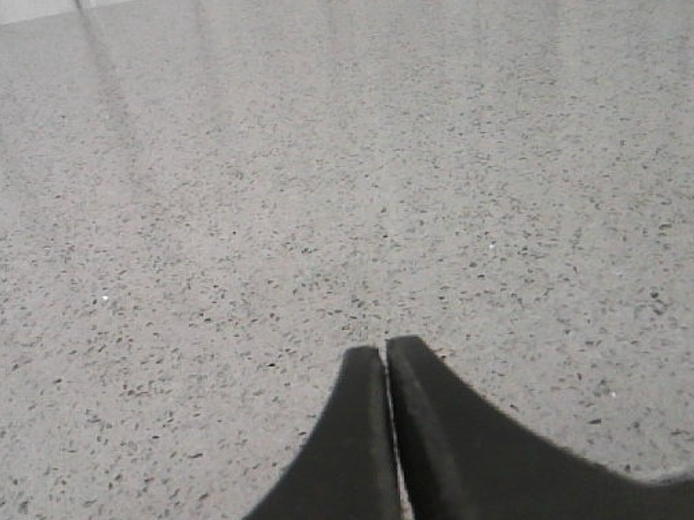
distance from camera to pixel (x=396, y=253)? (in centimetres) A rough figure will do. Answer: That's 25 cm.
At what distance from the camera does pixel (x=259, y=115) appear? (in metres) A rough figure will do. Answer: Somewhere near 0.38 m.
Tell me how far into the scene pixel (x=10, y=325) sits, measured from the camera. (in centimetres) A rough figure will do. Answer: Depth: 25 cm.
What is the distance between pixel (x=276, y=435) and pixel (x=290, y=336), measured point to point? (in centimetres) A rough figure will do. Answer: 4 cm or so.
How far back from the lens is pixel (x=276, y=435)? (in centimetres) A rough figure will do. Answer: Pixel (x=276, y=435) sits about 19 cm away.
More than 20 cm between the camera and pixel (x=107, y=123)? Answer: Yes.
